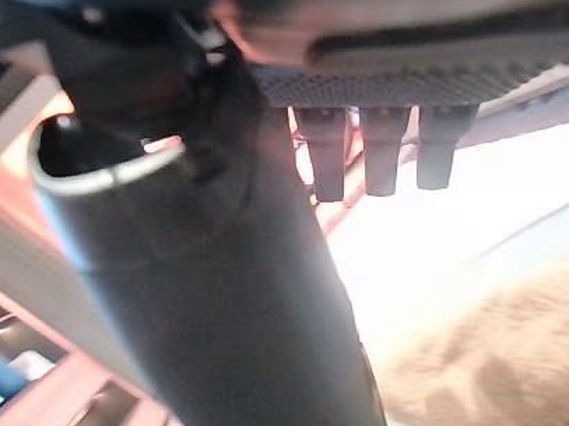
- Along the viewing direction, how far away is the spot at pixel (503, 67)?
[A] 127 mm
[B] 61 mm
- B
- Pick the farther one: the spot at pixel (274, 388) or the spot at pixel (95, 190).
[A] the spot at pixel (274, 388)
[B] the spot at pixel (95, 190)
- A
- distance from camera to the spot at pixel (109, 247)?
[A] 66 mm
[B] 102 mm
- A
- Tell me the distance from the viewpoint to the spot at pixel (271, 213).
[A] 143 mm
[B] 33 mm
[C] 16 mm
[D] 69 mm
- D
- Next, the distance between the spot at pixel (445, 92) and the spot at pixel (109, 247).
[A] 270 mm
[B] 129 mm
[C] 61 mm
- C
